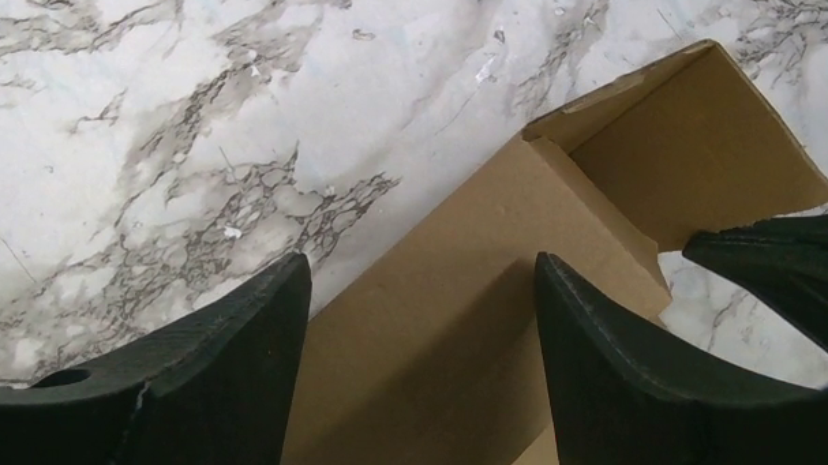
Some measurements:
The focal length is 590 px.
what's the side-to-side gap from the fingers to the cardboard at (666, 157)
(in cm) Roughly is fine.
Right: 8 centimeters.
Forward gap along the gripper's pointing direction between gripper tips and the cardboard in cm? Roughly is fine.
Approx. 6 centimeters.
